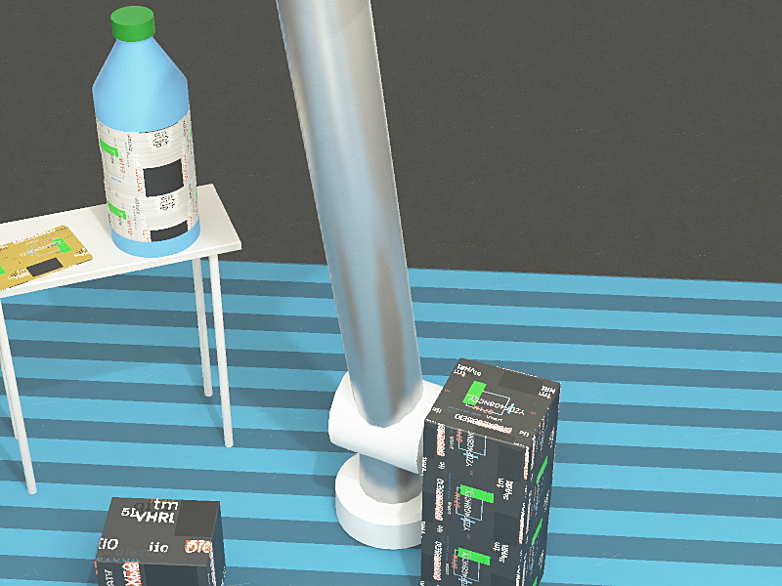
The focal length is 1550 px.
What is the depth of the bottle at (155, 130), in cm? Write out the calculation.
Actual span ≈ 6.8 cm
Edge pixels: (98, 136), (191, 127)
Span in the image = √((191 - 98)² + (136 - 127)²) = 93 px
Depth = focal length · actual span / span in the image = 1550 · 6.8 / 93 = 113.3 cm
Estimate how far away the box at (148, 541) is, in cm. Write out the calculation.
Actual span ≈ 9.3 cm
Edge pixels: (100, 541), (223, 541)
Span in the image = 223 - 100 = 123 px
Depth = focal length · actual span / span in the image = 1550 · 9.3 / 123 = 117.2 cm
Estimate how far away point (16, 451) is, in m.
1.327
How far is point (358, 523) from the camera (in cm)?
122.7
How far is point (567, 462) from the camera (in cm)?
131.7
